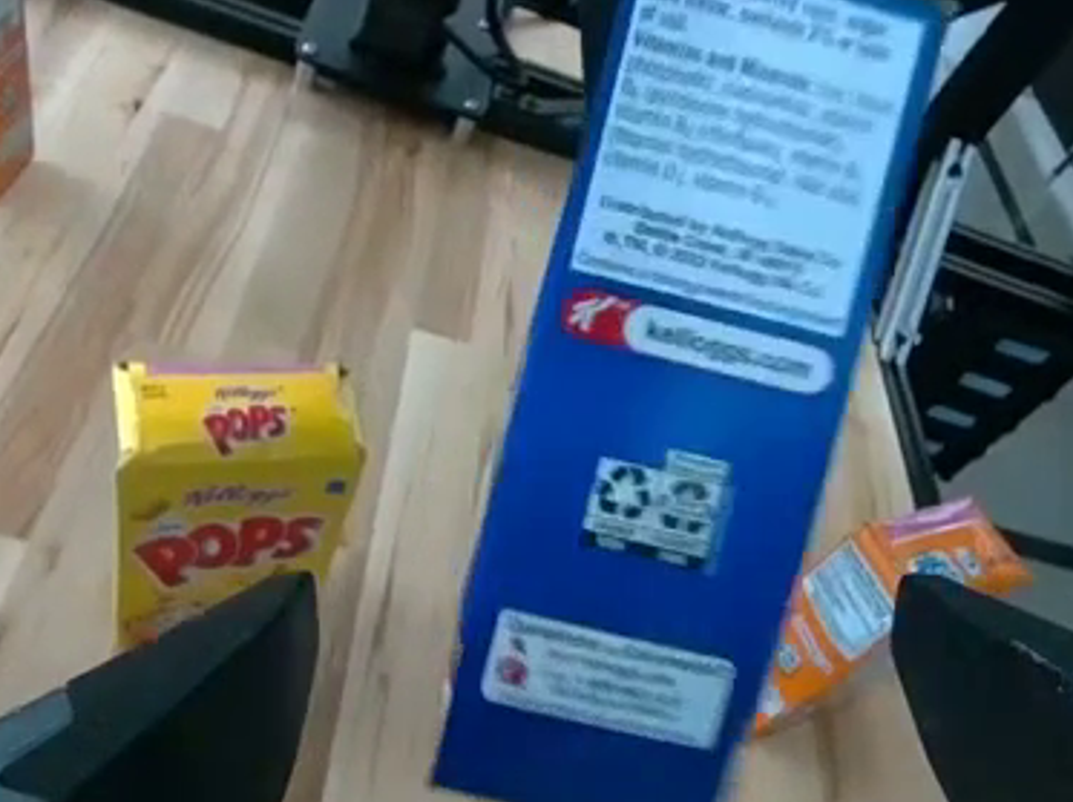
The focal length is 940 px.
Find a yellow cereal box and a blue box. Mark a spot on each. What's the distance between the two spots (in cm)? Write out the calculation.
Yellow cereal box: at (243, 452), depth ≈ 27.8 cm
Blue box: at (720, 248), depth ≈ 12.1 cm
Offset across the image ≈ 11.4 cm
Depth offset = 27.8 - 12.1 = 15.7 cm
Total distance = sqrt(offset across the image^2 + depth offset^2) = sqrt(11.4^2 + 15.7^2) = 19.4 cm
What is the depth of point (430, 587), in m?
0.416
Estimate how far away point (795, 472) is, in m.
0.126
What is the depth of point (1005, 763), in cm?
8.5
